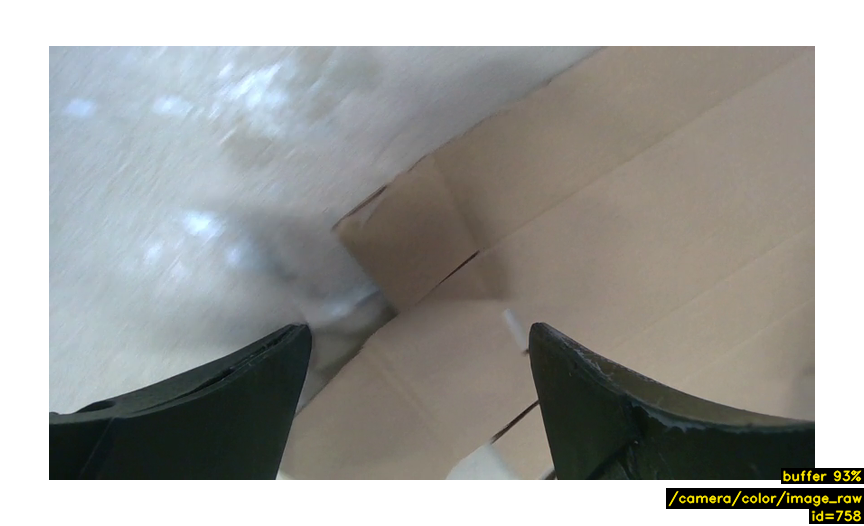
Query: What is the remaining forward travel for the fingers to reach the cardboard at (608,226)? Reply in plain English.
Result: Projected onto the approach axis, the distance from the fingertips to the cardboard at (608,226) comes to 2 inches.
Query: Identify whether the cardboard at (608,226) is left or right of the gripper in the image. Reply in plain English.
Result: To line up with the cardboard at (608,226), the gripper must shift right.
